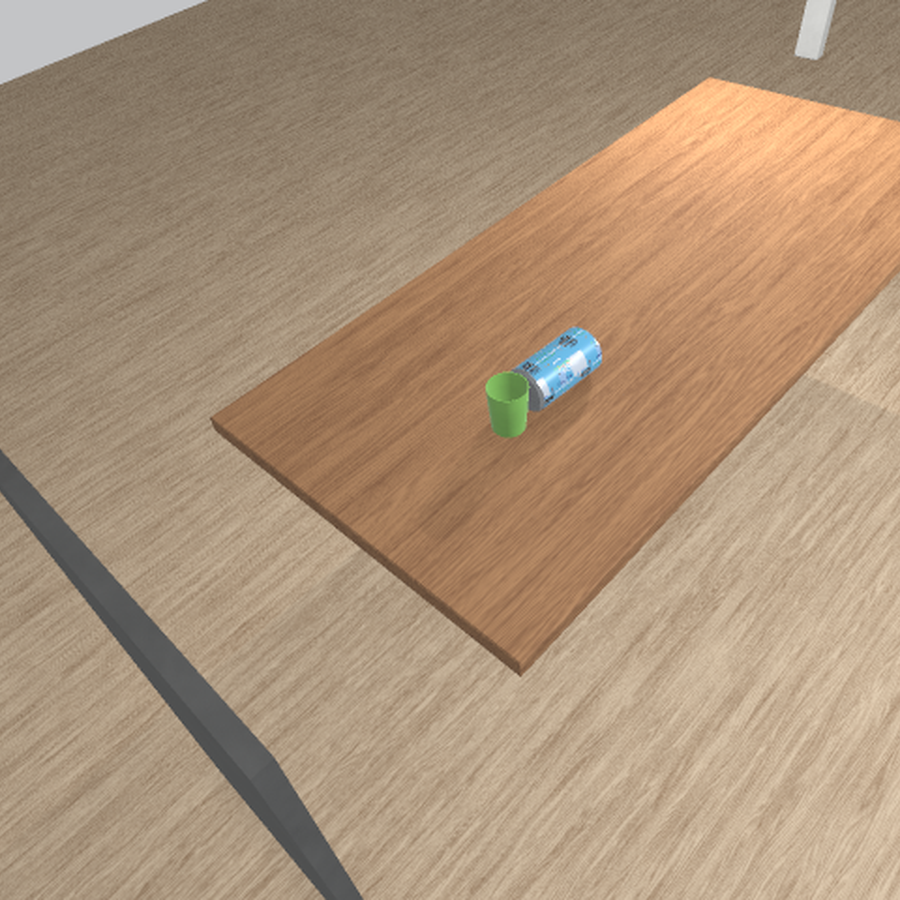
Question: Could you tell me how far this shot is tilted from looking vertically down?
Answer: ~43 deg

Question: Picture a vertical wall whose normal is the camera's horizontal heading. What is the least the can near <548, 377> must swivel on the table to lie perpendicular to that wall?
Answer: ~52 deg

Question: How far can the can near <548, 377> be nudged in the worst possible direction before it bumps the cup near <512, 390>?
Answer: ~0.3in

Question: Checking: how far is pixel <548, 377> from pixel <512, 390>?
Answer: ~1.9in

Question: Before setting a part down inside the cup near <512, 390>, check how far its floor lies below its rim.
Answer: ~2.6in

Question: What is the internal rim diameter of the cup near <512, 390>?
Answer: ~2.1in

